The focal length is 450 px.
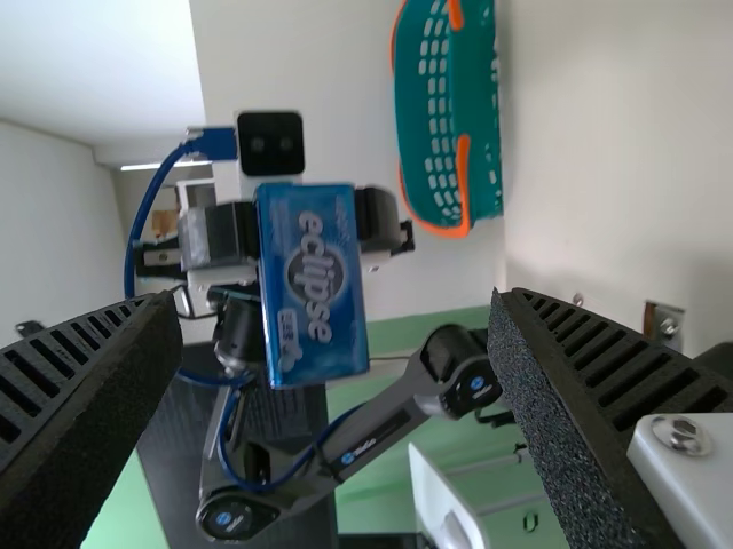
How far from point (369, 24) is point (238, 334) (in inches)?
25.37

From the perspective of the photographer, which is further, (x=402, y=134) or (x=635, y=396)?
(x=402, y=134)

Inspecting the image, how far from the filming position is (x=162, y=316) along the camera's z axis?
0.104 m

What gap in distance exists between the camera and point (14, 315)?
119.94 inches

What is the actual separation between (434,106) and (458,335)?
45.6 centimetres

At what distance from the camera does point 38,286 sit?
3.268 meters

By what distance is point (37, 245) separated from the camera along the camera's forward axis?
130.72 inches

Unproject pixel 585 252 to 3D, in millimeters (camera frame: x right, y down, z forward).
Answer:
(221, -22, 452)

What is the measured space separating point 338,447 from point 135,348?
0.447m

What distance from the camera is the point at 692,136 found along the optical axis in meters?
0.324

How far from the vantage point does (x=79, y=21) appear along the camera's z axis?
6.672ft

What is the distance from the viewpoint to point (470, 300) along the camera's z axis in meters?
0.944

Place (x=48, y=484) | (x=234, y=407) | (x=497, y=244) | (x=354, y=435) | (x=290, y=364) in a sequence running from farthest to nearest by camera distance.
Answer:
(x=497, y=244) → (x=354, y=435) → (x=234, y=407) → (x=290, y=364) → (x=48, y=484)

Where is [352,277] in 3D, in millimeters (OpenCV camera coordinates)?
(-6, 1, 178)

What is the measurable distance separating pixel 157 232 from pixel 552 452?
4663 mm

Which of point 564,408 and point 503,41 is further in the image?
point 503,41

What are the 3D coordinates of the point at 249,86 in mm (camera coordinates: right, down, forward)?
(-208, -331, 788)

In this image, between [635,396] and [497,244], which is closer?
[635,396]

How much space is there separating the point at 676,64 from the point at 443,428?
4.015 feet

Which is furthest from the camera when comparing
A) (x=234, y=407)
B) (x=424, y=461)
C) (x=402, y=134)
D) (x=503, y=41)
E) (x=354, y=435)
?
(x=424, y=461)

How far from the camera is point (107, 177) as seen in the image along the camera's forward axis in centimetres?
424.1

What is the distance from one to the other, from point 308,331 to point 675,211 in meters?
0.322

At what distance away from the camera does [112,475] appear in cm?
8.1
